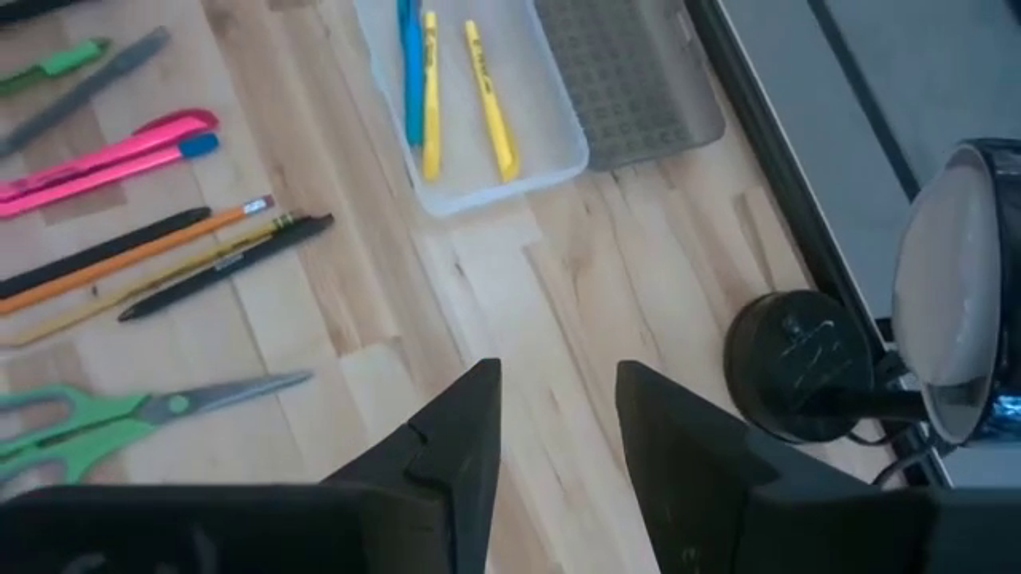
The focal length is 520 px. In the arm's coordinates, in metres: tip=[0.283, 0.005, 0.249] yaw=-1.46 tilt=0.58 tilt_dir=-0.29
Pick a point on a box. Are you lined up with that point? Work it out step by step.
Box: at (471, 96)
Spot straight below the gripper: (433, 379)
Gap right in the picture ≈ 0.024 m
Gap up in the picture ≈ 0.224 m
Picture right, in the arm's axes = (cos(yaw), sin(yaw)) = (cos(-1.46), sin(-1.46)) = (0.111, -0.994)
Picture up, in the arm's axes = (-sin(yaw), cos(yaw)) = (0.994, 0.111)
Move = gap right · picture right + gap up · picture up = 0.024 · (0.111, -0.994) + 0.224 · (0.994, 0.111) = (0.225, 0.001) m
Target = tip + move = (0.283, 0.005) + (0.225, 0.001) = (0.508, 0.006) m
Length of the move = √(0.225² + 0.001²) = 0.225 m
Lined up (within 0.02 m)? 0.225 ≥ 0.02, so no
